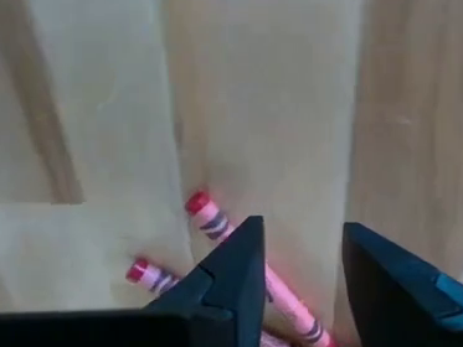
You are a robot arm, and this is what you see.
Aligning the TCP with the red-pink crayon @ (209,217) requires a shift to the left.
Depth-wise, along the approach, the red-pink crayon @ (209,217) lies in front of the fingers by 2.2 centimetres.
